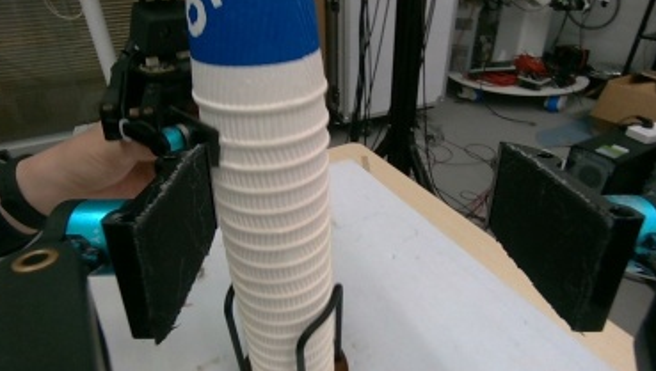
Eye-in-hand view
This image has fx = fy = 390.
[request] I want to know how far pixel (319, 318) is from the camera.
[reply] 28.6 cm.
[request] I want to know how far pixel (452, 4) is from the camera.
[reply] 235.7 cm.
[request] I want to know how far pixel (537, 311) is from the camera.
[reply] 44.4 cm.
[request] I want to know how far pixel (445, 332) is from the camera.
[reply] 42.3 cm.
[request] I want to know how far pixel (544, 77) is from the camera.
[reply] 271.6 cm.
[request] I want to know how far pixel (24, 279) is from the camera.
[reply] 6.0 cm.
